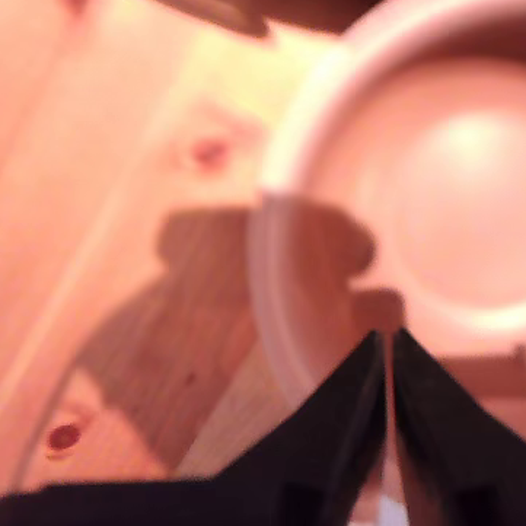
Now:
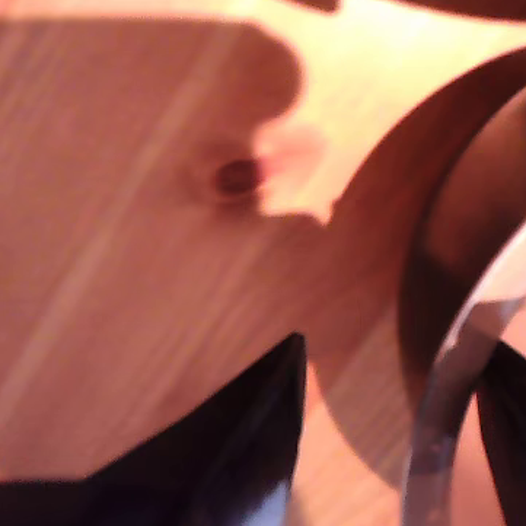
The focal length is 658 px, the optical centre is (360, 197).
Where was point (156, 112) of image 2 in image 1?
[159, 110]
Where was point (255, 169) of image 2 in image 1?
[222, 148]
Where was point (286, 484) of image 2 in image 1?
on the gripper
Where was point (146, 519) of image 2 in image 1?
on the gripper
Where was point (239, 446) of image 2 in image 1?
on the gripper
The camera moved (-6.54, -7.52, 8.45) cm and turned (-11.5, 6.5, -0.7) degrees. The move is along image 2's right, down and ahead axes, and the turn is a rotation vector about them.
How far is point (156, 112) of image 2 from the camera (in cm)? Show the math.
Match in image 1: (159, 110)
Lens distortion: small
Corrected for the turn = (159, 110) rotated by (11.5, -6.5, 0.7) degrees = (63, -41)
Shift in y = -41 - 112 = -153 px
Pixels from centre = -41 - 197 = -238 px
Depth = (focal length * move down - pixels from centre * move ahead) / shift = (658 * (-7.52) - (-238) * 8.45) / (-153) = (-4948.16 - (-2011.1)) / (-153) = -2937.06 / (-153) = 19.2 cm
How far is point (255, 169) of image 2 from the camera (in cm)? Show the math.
Match in image 1: (222, 148)
Lens distortion: small
Corrected for the turn = (222, 148) rotated by (11.5, -6.5, 0.7) degrees = (136, 5)
Shift in y = 5 - 169 = -164 px
Pixels from centre = 5 - 197 = -192 px
Depth = (focal length * move down - pixels from centre * move ahead) / shift = (658 * (-7.52) - (-192) * 8.45) / (-164) = (-4948.16 - (-1622.4)) / (-164) = -3325.76 / (-164) = 20.3 cm
